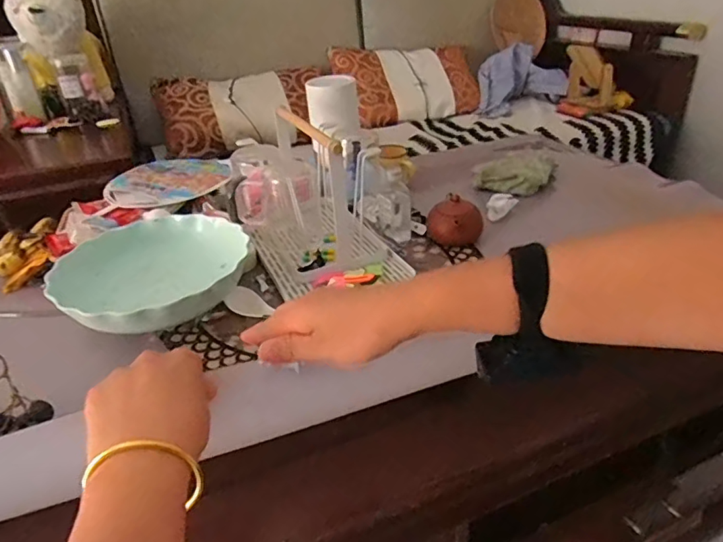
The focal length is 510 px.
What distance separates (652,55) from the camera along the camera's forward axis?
1734 mm

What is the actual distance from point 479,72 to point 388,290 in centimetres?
165.5

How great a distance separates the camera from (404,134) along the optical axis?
159.1 centimetres

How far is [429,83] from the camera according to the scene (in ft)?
5.757

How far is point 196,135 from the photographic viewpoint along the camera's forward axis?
57.15 inches

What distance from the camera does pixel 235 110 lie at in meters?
1.471

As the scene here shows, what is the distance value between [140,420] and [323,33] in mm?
1926

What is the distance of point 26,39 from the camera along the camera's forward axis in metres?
1.290

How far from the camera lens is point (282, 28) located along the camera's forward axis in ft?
6.278

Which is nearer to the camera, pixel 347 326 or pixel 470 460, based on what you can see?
pixel 347 326

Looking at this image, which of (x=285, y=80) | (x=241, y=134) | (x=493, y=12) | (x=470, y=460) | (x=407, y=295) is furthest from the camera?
(x=493, y=12)

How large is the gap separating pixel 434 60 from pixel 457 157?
2.183 ft

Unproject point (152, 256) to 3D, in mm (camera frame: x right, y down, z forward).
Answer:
(-287, -20, 701)

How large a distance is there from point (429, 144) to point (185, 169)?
79.8 cm

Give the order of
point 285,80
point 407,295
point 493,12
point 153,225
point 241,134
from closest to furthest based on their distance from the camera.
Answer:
point 407,295 → point 153,225 → point 241,134 → point 285,80 → point 493,12

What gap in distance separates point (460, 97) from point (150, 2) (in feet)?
3.583

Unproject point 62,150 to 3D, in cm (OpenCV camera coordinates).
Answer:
(-80.3, -32.4, 137.2)

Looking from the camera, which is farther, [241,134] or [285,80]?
[285,80]

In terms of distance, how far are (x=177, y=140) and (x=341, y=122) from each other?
79.8 cm

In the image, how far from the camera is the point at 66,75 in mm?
1236

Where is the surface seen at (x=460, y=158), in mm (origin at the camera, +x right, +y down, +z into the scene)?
(238, -270, 1223)

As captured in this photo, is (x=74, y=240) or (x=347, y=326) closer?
(x=347, y=326)

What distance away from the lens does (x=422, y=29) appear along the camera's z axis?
2080mm
